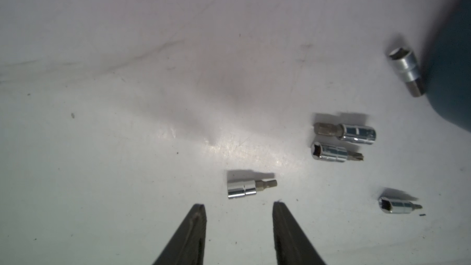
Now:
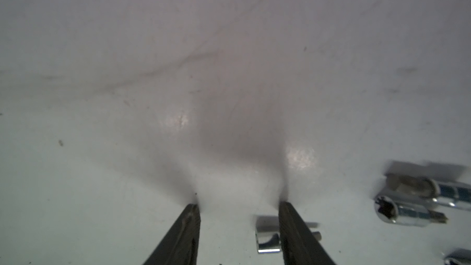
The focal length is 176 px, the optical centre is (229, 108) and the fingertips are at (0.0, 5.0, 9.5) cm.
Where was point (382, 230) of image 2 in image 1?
[324, 175]
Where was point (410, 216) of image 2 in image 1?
[331, 153]
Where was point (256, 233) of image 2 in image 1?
[227, 186]
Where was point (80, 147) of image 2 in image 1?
[87, 118]
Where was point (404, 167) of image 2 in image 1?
[324, 117]
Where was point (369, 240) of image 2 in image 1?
[316, 186]
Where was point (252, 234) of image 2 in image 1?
[225, 188]
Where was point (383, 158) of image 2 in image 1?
[308, 111]
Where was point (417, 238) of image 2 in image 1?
[350, 179]
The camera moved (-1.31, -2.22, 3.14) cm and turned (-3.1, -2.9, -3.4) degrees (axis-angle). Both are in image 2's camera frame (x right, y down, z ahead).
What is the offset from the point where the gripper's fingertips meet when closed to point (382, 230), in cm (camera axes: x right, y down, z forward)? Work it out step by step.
Match in image 1: (324, 175)
Lens distortion: small
With the camera's turn undone = (324, 175) rotated by (3.1, 2.9, 3.4) degrees = (330, 172)
Disparity in y = 172 − 230 = -58 px
Pixels from centre = 172 − 108 = 64 px
Depth = (focal length × move down − pixels from centre × move ahead) ÷ disparity = (176 × (-2.22) − 64 × 3.14) ÷ (-58) = (-390.72 − 200.96) ÷ (-58) = -591.68 ÷ (-58) = 10.2 cm
Right of the camera ≈ 8.9 cm
Down from the camera ≈ 6.6 cm
Offset = (right, down, depth) − fingertips = (8.9, 6.6, 10.2) − (0.0, 5.0, 9.5) = (8.9, 1.6, 0.7) cm
Between the fingers? no
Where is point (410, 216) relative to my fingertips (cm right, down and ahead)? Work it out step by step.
Match in image 1: (331, 153)
Lens distortion: small
With the camera's turn undone = (331, 153) rotated by (3.1, 2.9, 3.4) degrees = (339, 151)
Disparity in x = 339 − 410 = -71 px
Pixels from centre = 339 − 229 = 110 px
Depth = (focal length × move right − pixels from centre × move ahead) ÷ disparity = (176 × (-1.31) − 110 × 3.14) ÷ (-71) = (-230.56 − 345.4) ÷ (-71) = -575.96 ÷ (-71) = 8.1 cm
Right of the camera ≈ 8.4 cm
Down from the camera ≈ 4.7 cm
Offset = (right, down, depth) − fingertips = (8.4, 4.7, 8.1) − (0.0, 5.0, 9.5) = (8.4, -0.3, -1.4) cm
Between the fingers? no
